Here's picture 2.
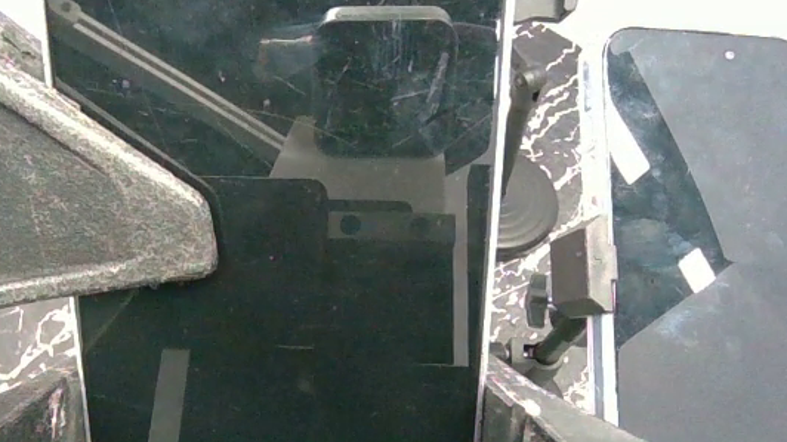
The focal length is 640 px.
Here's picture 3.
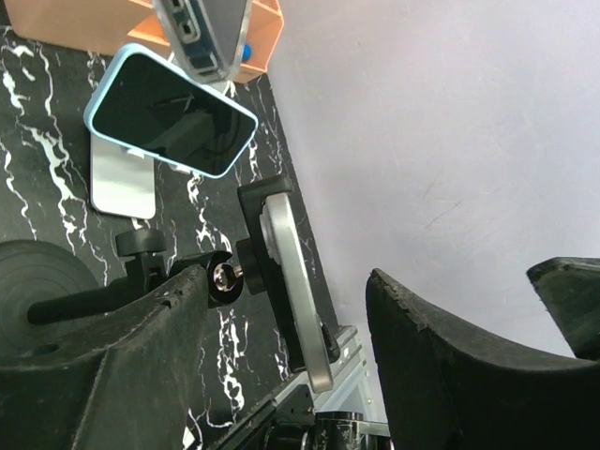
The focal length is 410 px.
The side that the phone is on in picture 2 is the right.
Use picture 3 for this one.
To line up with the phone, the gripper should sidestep left.
